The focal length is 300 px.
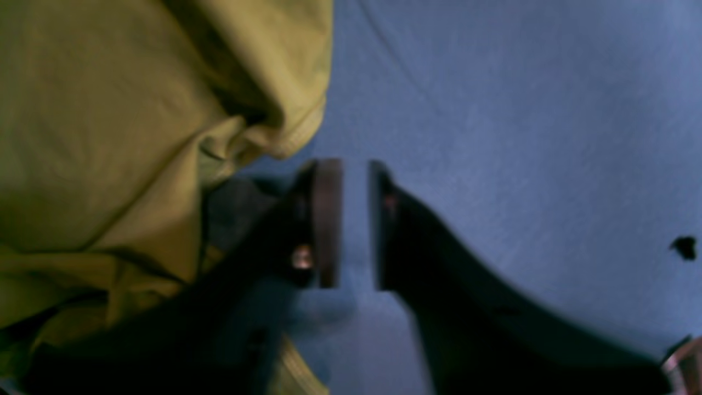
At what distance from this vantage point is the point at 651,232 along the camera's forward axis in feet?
0.53

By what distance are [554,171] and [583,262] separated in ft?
0.17

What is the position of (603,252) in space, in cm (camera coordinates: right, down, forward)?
(13.7, 2.9, 16.1)

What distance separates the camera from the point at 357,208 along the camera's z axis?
6.30 inches

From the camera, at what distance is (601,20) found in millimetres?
153

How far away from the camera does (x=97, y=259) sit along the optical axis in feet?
0.41

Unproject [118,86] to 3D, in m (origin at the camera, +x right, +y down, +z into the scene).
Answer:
(-0.101, -0.048, 0.129)

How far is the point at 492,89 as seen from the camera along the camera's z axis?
6.15 inches

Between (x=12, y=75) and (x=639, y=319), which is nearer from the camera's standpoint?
(x=12, y=75)

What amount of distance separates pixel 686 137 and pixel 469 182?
11.8 centimetres

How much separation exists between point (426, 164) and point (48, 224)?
177 mm

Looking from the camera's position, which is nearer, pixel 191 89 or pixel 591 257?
pixel 191 89

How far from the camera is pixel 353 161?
15.9 cm

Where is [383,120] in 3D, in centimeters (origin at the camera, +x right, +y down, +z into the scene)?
(1.7, -4.1, 15.8)

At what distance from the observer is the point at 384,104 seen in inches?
6.18

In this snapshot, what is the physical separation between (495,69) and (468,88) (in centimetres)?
1.7

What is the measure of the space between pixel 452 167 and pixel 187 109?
130 mm

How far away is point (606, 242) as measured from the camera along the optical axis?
0.528 feet

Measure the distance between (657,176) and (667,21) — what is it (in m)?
0.08

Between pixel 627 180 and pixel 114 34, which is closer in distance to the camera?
pixel 114 34

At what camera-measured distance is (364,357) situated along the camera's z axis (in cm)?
16.5
